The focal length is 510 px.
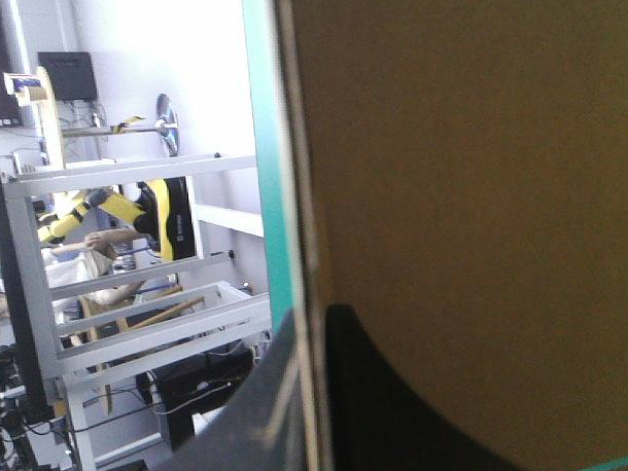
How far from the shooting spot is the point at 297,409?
77 mm

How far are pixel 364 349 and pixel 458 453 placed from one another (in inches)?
1.28

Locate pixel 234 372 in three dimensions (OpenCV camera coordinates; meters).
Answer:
(-0.350, 0.602, 2.276)

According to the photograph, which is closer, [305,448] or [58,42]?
[305,448]

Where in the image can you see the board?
(464, 174)

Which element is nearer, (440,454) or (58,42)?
(440,454)

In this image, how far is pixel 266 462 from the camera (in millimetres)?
63

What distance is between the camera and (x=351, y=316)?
110 mm

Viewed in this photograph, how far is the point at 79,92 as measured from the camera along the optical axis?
3739 mm

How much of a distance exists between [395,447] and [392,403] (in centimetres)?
1.2

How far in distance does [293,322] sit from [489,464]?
0.05 m

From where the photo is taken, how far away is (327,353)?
3.90 inches

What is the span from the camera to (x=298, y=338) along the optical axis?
99 millimetres

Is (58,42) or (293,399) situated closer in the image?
(293,399)

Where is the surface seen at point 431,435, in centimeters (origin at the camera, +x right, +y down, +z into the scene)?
(1.6, 2.6, 6.9)

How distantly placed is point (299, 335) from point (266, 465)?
0.127 ft

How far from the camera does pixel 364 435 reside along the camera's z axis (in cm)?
6.9

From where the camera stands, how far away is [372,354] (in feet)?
0.31
